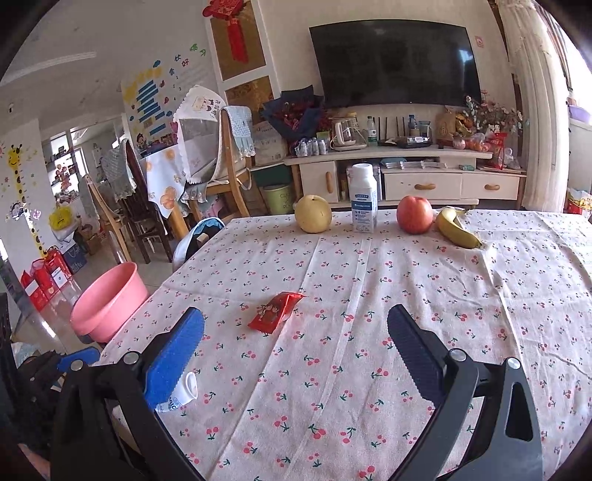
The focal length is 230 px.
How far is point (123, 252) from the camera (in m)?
1.569
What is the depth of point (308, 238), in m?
0.479
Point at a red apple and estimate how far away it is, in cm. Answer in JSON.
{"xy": [414, 214], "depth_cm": 39.1}
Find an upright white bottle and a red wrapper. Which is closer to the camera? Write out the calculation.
Upright white bottle: at (364, 202), depth: about 42.3 cm
Red wrapper: at (274, 312), depth: about 28.7 cm
Comparison: 28.7 < 42.3
Answer: red wrapper
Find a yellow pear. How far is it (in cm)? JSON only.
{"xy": [312, 214], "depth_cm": 46.4}
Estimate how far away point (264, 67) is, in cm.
137.3
